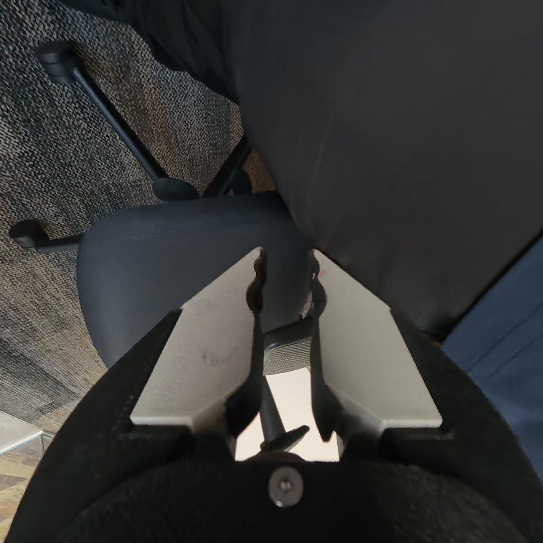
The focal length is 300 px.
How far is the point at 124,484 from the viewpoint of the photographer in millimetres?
51

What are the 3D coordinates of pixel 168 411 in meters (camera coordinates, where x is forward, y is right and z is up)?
(0.066, -0.023, -0.031)

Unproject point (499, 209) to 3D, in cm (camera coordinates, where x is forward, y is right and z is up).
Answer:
(10.3, 8.4, 2.3)

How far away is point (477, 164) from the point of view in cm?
10.5

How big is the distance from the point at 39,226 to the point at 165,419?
87.5cm

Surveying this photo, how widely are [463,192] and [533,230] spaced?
0.027 metres

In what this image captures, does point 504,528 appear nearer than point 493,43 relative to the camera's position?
Yes

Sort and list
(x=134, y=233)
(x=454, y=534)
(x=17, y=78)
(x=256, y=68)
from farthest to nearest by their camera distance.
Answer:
(x=17, y=78)
(x=134, y=233)
(x=256, y=68)
(x=454, y=534)

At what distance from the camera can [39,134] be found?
0.637 metres

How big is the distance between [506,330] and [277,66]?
183 millimetres

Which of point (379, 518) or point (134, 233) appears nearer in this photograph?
point (379, 518)

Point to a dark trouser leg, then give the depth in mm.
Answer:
(413, 119), 119 mm

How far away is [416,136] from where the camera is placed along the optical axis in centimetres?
11.9

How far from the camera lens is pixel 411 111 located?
0.119 metres

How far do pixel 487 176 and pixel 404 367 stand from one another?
3.15 inches

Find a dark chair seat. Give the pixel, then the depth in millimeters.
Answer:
(172, 263), 401 millimeters

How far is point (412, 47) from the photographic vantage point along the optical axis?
4.52 inches

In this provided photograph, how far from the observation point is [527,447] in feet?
0.374

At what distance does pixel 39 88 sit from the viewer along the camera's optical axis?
588mm
